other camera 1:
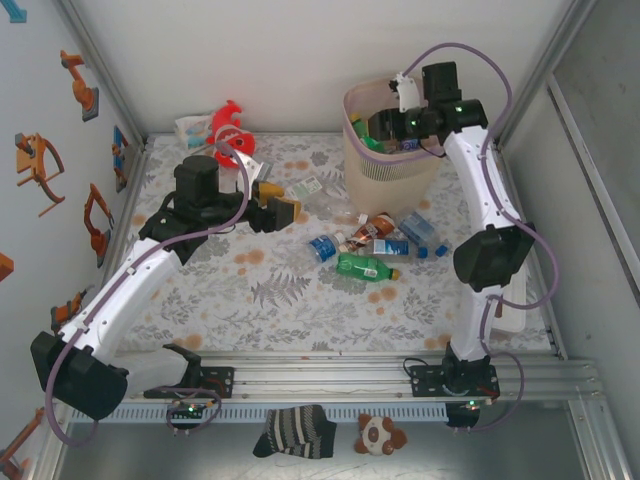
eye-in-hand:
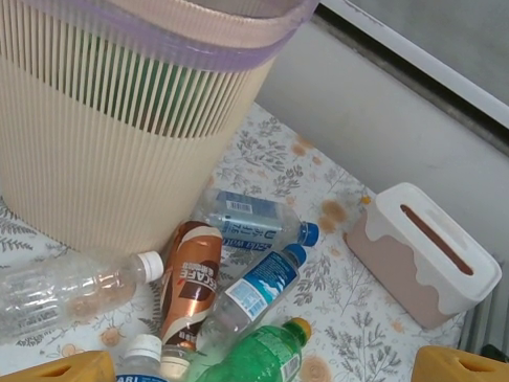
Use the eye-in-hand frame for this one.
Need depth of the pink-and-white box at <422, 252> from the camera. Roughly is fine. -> About 21 inches.
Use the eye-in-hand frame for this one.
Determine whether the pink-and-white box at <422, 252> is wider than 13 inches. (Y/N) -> N.
